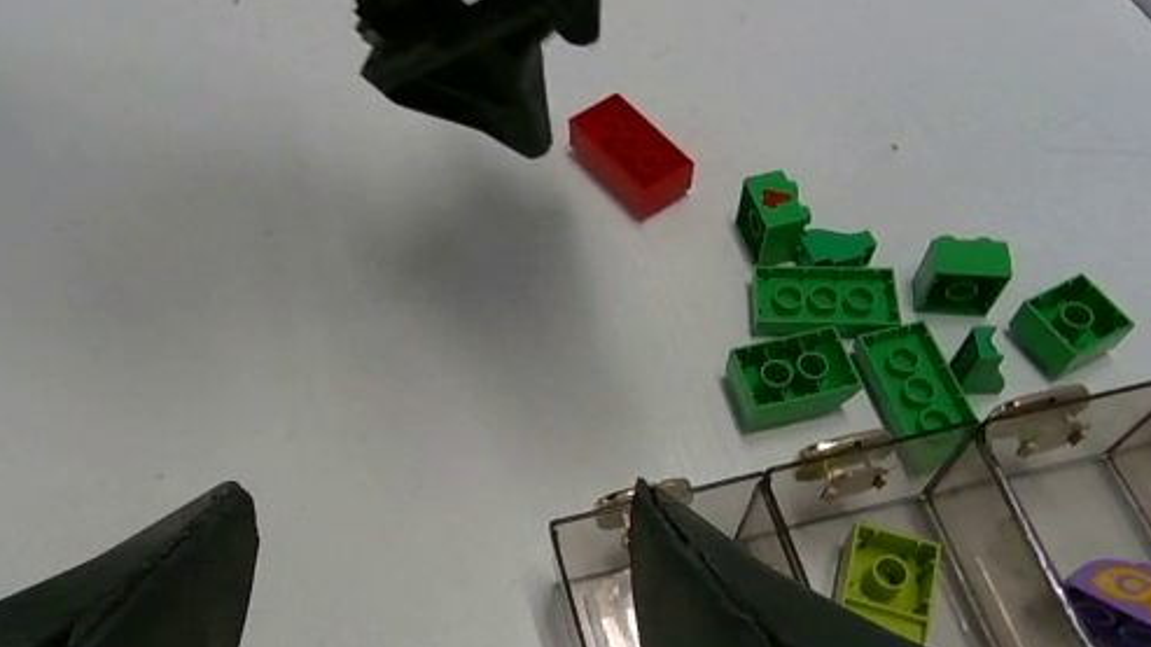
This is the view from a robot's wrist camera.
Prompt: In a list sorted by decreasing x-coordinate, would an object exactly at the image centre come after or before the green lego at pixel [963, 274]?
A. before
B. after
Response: B

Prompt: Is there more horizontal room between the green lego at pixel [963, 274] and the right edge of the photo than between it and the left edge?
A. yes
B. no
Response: B

